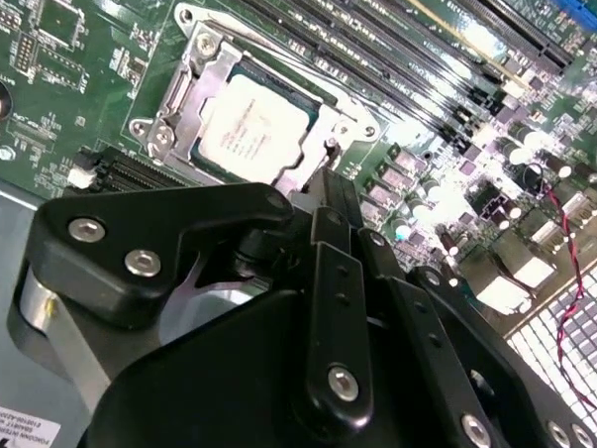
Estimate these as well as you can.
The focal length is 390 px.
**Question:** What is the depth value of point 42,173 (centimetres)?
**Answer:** around 20.1 cm

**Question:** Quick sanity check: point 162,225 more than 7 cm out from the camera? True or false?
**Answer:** true

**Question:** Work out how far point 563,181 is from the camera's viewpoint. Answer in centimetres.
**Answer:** around 19.6 cm

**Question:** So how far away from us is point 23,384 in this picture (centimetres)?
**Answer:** around 14.0 cm

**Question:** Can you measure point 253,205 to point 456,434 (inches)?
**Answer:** around 2.8 in

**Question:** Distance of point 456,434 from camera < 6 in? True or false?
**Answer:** true

